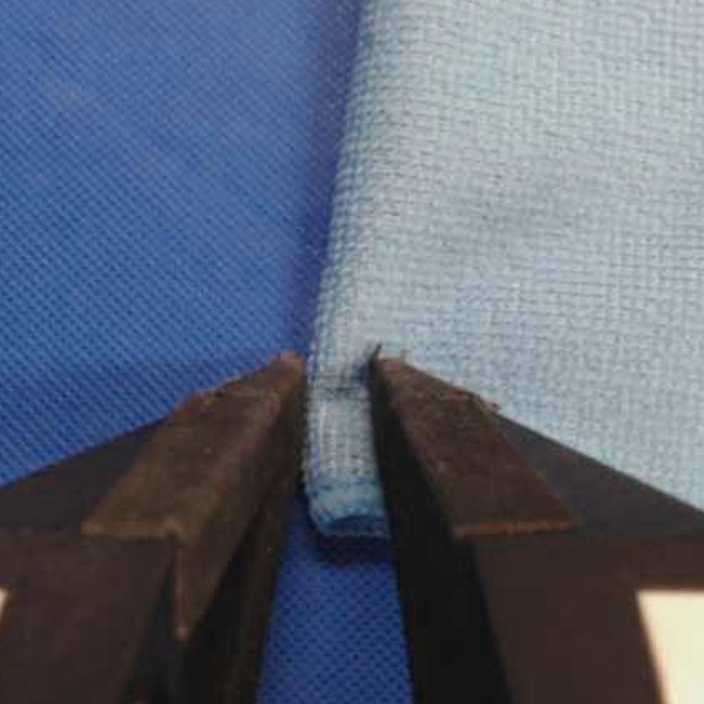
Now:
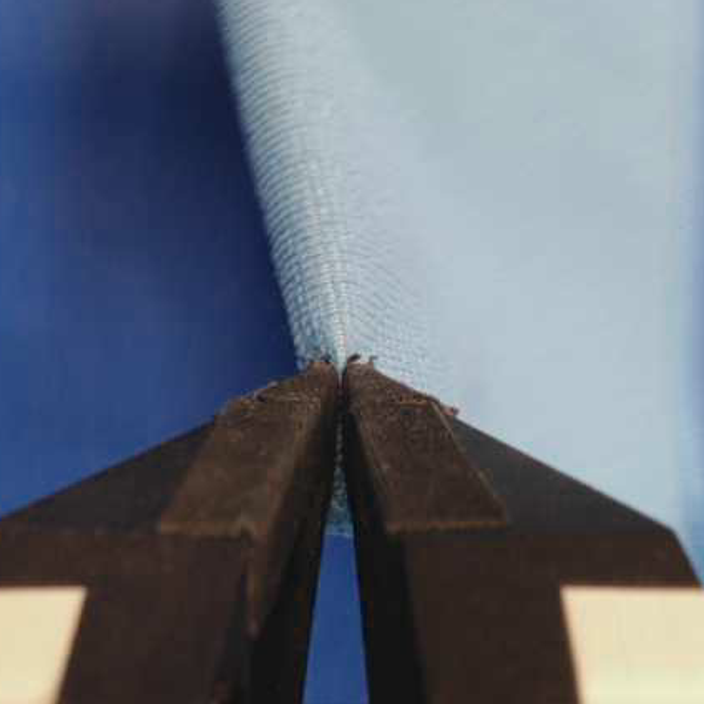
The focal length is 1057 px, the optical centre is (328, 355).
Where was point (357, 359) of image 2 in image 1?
moved
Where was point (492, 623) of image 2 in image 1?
on the gripper
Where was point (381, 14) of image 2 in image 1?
out of view
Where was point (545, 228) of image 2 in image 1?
out of view
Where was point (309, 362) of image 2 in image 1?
moved
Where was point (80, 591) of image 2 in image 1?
on the gripper
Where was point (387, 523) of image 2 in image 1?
on the gripper
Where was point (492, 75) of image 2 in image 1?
out of view
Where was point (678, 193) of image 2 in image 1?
out of view
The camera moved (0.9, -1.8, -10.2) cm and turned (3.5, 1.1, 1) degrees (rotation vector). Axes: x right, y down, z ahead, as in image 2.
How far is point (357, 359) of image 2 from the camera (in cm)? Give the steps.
Same point in image 1: it moved, so can't triangulate
Depth ≈ 16.3 cm
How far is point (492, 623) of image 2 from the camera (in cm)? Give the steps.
Same point in image 1: it moves with the camera, so can't triangulate
Depth ≈ 7.8 cm
